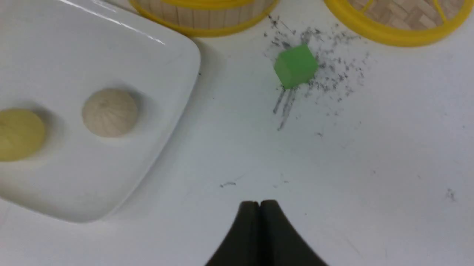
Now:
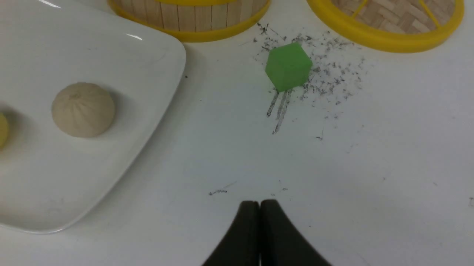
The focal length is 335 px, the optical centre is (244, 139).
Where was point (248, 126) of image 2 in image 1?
[256, 124]
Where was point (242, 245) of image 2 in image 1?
on the gripper
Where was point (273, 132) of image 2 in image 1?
[279, 130]
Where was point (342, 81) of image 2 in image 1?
[345, 77]
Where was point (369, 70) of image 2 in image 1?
[372, 66]
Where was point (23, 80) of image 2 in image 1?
[52, 79]
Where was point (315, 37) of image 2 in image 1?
[323, 30]
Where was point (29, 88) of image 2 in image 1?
[58, 87]
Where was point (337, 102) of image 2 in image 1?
[338, 99]
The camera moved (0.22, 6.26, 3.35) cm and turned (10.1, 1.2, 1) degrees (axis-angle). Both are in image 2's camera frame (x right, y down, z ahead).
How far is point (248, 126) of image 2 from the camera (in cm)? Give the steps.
Match in image 1: (256, 124)
Lens distortion: small
Without the rotation = (256, 124) rotated by (-10.1, -1.2, -1) degrees = (249, 183)
Disparity in y = 183 - 126 = 57 px
Pixels from centre = 183 - 139 = 44 px
Depth = (focal length * move down - pixels from centre * move ahead) / disparity = (335 * 6.26 - 44 * 3.35) / 57 = (2097.1 - 147.4) / 57 = 1949.7 / 57 = 34.2 cm
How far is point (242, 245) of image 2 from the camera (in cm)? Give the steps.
Match in image 1: it moves with the camera, so can't triangulate
Depth by eye: about 8.5 cm
